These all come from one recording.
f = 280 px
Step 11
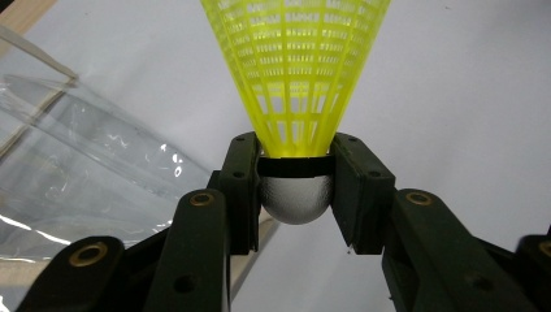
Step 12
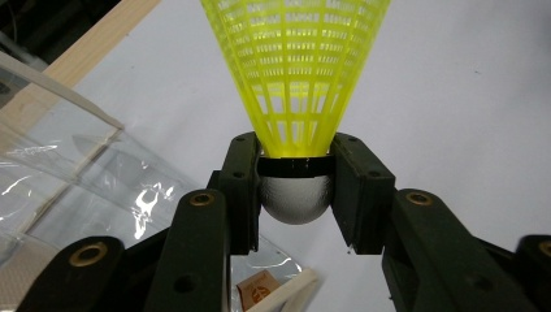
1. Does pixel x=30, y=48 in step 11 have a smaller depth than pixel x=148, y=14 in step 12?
Yes.
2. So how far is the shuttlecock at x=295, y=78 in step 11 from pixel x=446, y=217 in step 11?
4.8 centimeters.
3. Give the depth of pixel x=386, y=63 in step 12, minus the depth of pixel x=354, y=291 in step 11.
9.8 centimeters.
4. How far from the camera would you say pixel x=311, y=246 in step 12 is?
21.7 centimeters.
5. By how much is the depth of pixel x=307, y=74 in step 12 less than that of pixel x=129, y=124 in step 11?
17.5 centimeters.
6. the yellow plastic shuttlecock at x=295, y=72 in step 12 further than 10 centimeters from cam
No.
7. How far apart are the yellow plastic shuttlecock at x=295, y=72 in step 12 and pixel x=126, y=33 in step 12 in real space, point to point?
37.7 centimeters.
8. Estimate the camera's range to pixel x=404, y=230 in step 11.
6.5 centimeters.
